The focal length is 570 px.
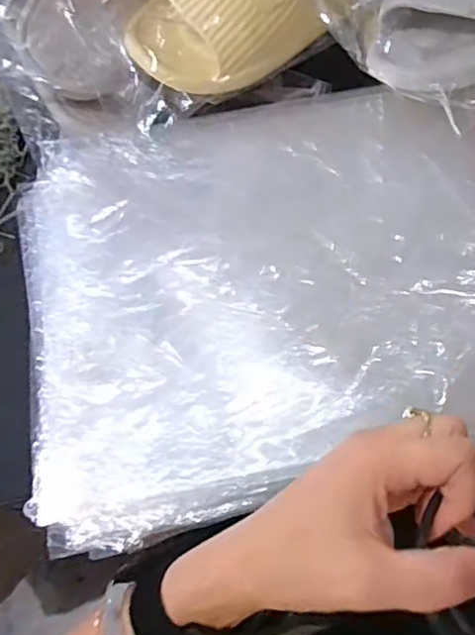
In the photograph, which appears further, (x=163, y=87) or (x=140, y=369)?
(x=163, y=87)

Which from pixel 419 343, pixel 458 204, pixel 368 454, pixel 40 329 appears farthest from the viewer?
pixel 40 329

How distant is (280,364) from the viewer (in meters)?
0.40

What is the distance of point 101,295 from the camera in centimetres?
45.5

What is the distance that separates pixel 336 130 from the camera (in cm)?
46.3

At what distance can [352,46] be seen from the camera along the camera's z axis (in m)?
0.43

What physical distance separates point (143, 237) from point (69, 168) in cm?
8.8

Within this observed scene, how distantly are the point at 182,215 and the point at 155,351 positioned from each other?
114 mm

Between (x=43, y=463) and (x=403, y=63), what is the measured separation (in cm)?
38.4

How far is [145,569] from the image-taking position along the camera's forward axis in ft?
0.90

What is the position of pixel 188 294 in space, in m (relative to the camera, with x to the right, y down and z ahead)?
(-0.033, -0.017, 0.444)

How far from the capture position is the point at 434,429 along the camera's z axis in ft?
0.79

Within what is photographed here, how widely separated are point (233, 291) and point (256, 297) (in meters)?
0.02

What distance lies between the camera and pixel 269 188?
46.5 cm

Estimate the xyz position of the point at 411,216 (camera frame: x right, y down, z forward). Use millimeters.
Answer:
(138, -80, 435)

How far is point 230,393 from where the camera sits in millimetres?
400

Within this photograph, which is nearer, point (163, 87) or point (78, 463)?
point (78, 463)

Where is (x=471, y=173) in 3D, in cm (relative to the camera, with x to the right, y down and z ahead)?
(18.6, -11.4, 43.0)

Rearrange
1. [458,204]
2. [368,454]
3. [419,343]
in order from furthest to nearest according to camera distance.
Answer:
[458,204] > [419,343] > [368,454]

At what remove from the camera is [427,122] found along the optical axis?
0.44 metres

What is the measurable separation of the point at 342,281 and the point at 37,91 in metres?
0.32

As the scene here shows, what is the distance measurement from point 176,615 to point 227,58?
1.313 feet

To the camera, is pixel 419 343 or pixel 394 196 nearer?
pixel 419 343
